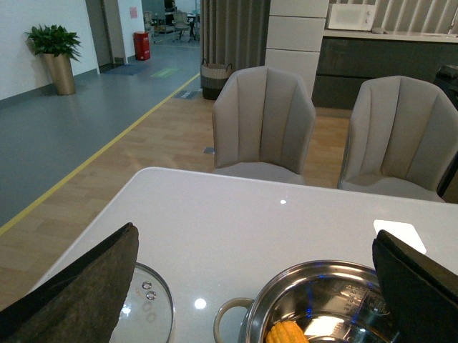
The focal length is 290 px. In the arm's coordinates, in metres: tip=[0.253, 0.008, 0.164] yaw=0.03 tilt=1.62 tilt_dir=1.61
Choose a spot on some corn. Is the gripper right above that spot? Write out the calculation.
Corn: at (287, 331)
Going straight down, the gripper lands: below the picture
Offset right in the picture: about 0.070 m
Offset up in the picture: about 0.140 m
Picture right, in the arm's axes = (cos(yaw), sin(yaw)) = (cos(0.03), sin(0.03)) = (1.000, 0.030)
Picture up, in the arm's axes = (-sin(yaw), cos(yaw)) = (-0.030, 1.000)
Move = offset right * picture right + offset up * picture up = 0.070 * (1.000, 0.030) + 0.140 * (-0.030, 1.000) = (0.066, 0.142) m
Goal = tip + move = (0.253, 0.008) + (0.066, 0.142) = (0.319, 0.150) m
Length of the move = sqrt(0.066^2 + 0.142^2) = 0.157 m
Lined up (within 0.02 m)? 0.157 >= 0.02, so no
